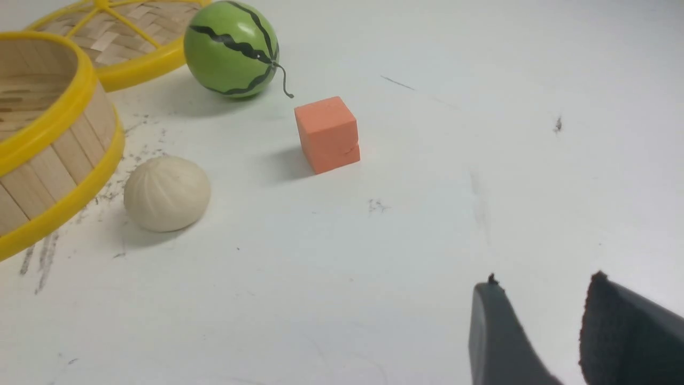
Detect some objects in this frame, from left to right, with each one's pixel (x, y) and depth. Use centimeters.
bamboo steamer basket: [62, 137]; 31.5 cm
yellow woven steamer lid: [129, 43]; 47.4 cm
green toy watermelon: [231, 49]; 37.4 cm
orange block: [327, 130]; 32.3 cm

